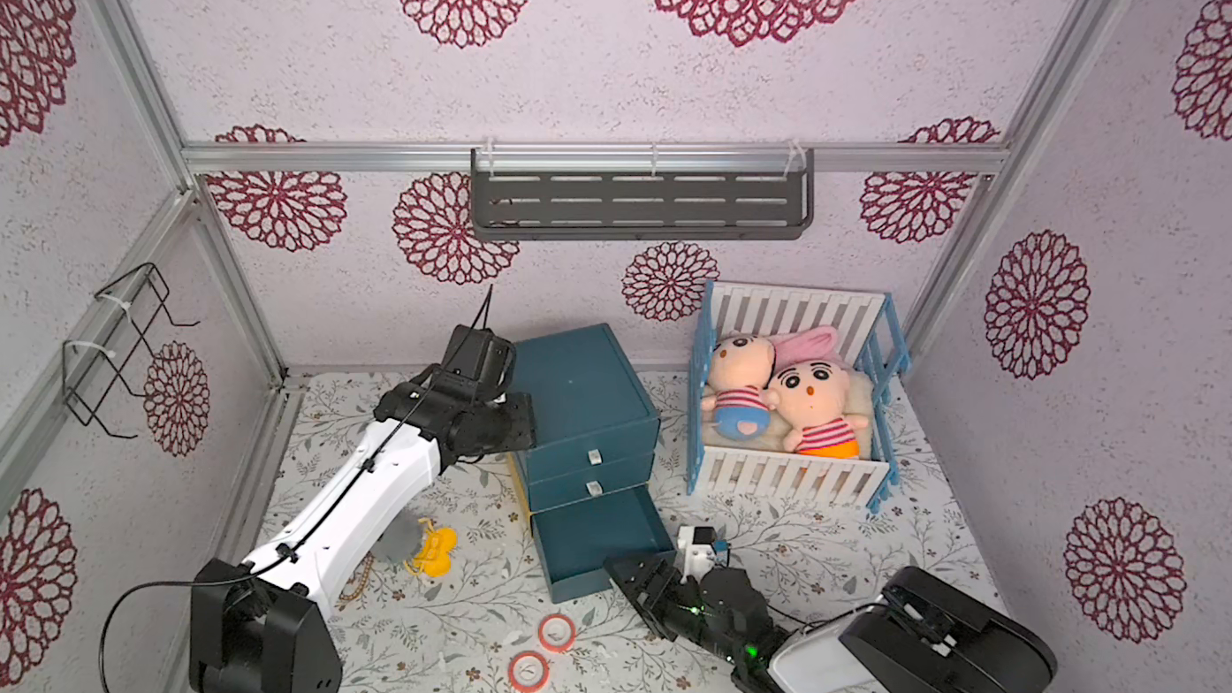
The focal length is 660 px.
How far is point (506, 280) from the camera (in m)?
1.141
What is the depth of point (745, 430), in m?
1.020
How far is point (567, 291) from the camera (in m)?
1.167
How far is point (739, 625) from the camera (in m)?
0.714
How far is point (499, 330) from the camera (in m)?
1.220
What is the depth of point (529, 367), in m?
0.932
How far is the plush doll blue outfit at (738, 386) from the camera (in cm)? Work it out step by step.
Edges: (734, 440), (743, 333)
True span ≈ 17.3 cm
Span in the image = √((743 − 734)² + (440 − 333)²) = 107 px
Depth = focal length × true span / span in the image = 660 × 17.3 / 107 = 106.7 cm
